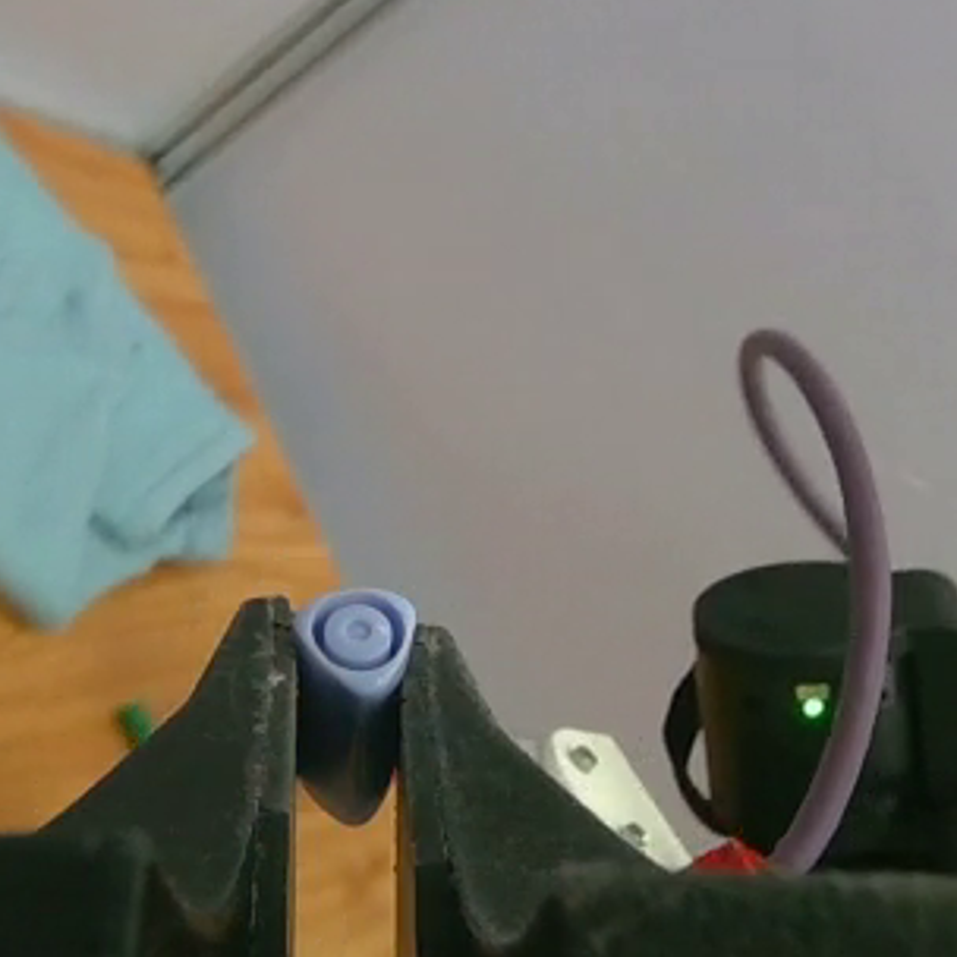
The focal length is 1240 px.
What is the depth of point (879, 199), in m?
0.699
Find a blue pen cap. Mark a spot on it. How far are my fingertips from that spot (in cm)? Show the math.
Where the fingertips would meet: at (353, 649), depth ≈ 14.9 cm
Blue pen cap: at (357, 634), depth ≈ 12.2 cm
Ahead = object depth - fingertip depth = 12.2 - 14.9 = -2.7 cm
Right of the fingertips ≈ 0.1 cm
Down from the fingertips ≈ -0.5 cm
Total distance = √(ahead² + right² + down²) = √((-2.7)² + 0.1² + (-0.5)²) = 2.7 cm
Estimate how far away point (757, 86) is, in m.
0.732
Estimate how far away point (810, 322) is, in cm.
71.6
